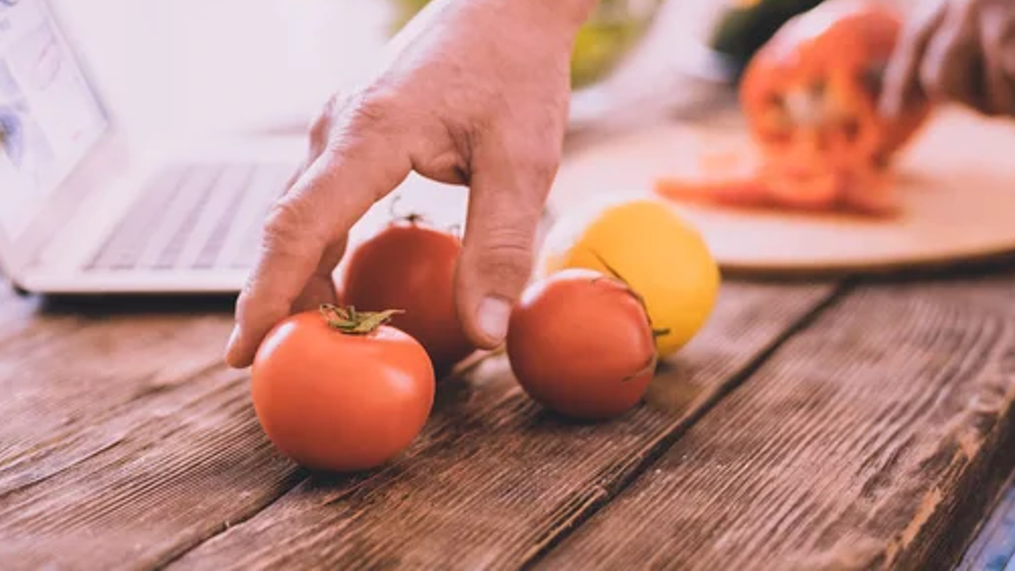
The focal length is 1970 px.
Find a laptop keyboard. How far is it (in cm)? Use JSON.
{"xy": [195, 219], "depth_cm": 105.4}
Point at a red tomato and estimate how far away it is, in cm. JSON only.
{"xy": [341, 389], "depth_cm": 75.3}
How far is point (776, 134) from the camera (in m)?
1.261
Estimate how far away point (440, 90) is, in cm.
82.3
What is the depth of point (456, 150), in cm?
82.9
